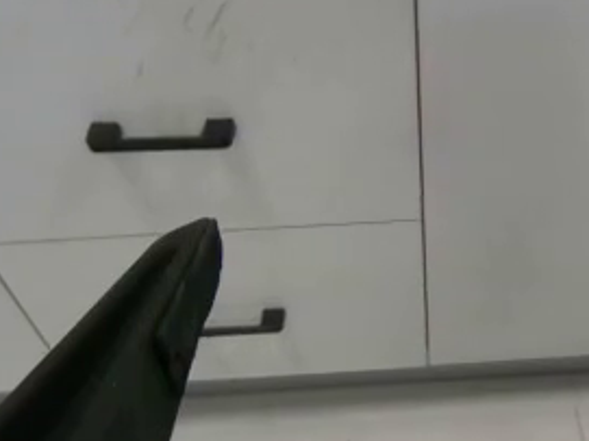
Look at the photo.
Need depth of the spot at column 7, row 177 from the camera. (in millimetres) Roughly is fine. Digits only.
603

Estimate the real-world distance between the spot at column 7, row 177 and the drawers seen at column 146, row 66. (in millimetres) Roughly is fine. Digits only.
161

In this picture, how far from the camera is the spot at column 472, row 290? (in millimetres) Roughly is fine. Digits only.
639

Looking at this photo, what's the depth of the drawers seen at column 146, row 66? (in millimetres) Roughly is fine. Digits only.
521

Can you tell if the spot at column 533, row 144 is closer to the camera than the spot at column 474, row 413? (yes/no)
Yes

